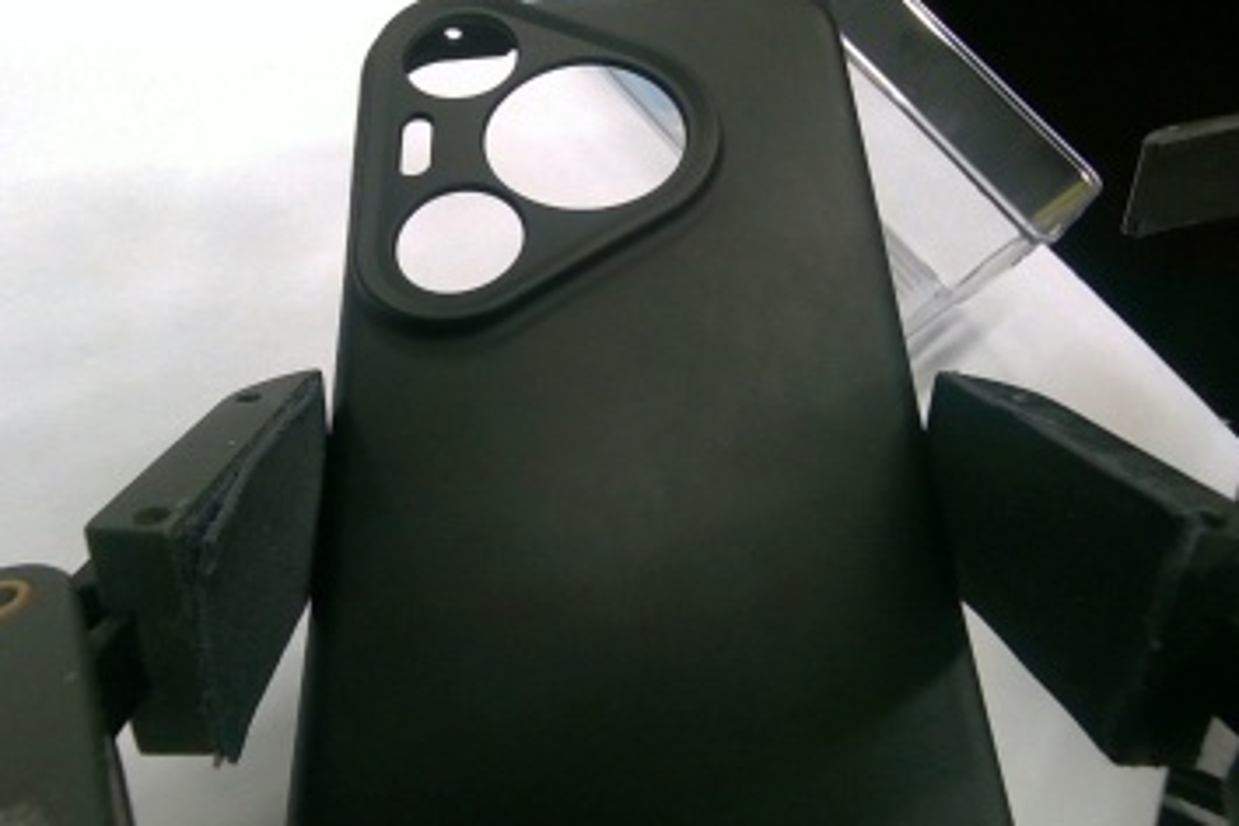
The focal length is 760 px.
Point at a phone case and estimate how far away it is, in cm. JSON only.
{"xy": [635, 628], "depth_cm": 8.3}
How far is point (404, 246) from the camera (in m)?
0.218
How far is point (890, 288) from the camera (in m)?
0.097
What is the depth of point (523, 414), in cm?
9.2
